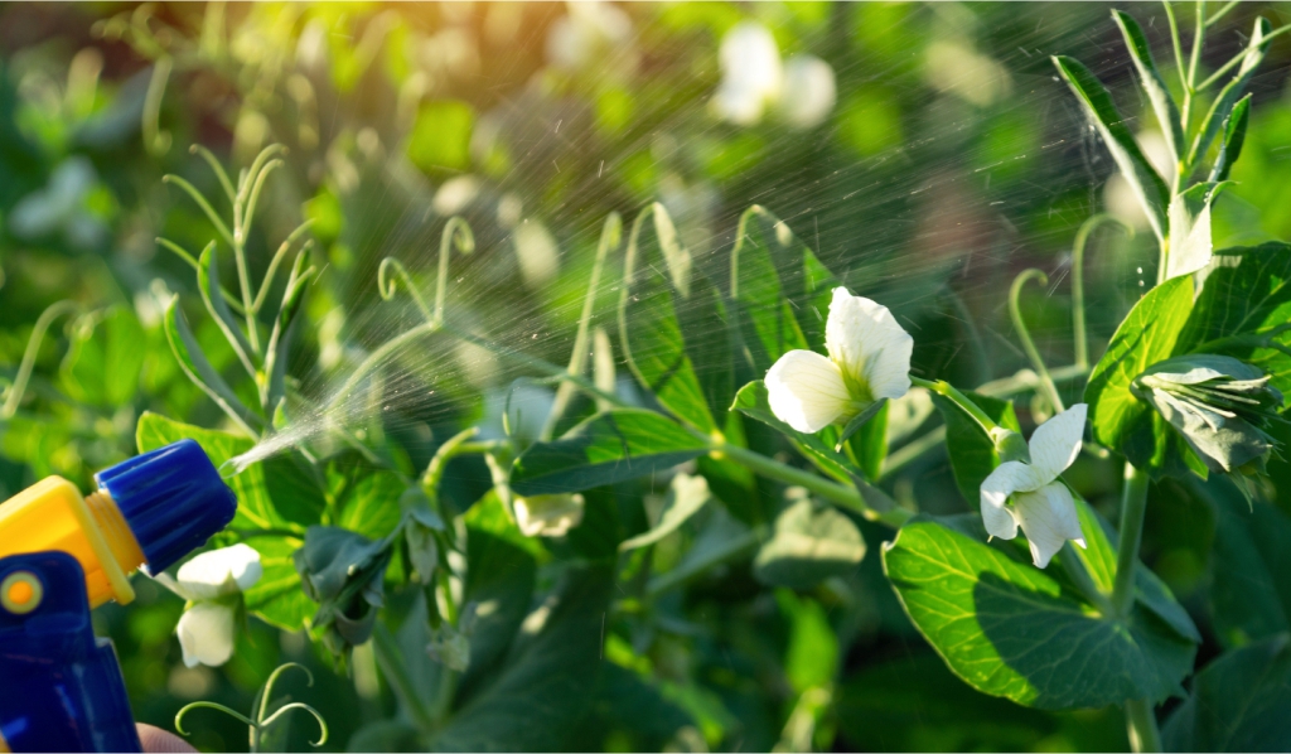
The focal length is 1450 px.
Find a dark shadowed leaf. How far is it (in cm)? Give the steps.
Position in the image: (604, 452)
Edges: (512, 475), (702, 439)
Size in pixels = sqrt((702 - 512)**2 + (475 - 439)**2) = 193 px
Real size ~ 4.3 cm
Depth = focal length * real size / size in pixels = 1450 * 4.3 / 193 = 32.3 cm
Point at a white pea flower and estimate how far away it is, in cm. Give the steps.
Position in the image: (1038, 489)
Edges: (1031, 559), (1078, 402)
Size in pixels = sqrt((1078 - 1031)**2 + (559 - 402)**2) = 164 px
Real size ~ 3.0 cm
Depth = focal length * real size / size in pixels = 1450 * 3.0 / 164 = 26.5 cm
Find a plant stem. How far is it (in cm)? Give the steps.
Position in the image: (811, 484)
Edges: (712, 445), (904, 521)
Size in pixels = sqrt((904 - 712)**2 + (521 - 445)**2) = 206 px
Real size ~ 4.6 cm
Depth = focal length * real size / size in pixels = 1450 * 4.6 / 206 = 32.4 cm
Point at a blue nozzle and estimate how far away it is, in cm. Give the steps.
Position in the image: (169, 501)
Edges: (112, 467), (219, 530)
Size in pixels = sqrt((219 - 112)**2 + (530 - 467)**2) = 124 px
Real size ~ 2.4 cm
Depth = focal length * real size / size in pixels = 1450 * 2.4 / 124 = 28.1 cm
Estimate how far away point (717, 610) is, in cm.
47.1
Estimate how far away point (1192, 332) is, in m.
0.278
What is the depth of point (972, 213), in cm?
33.6
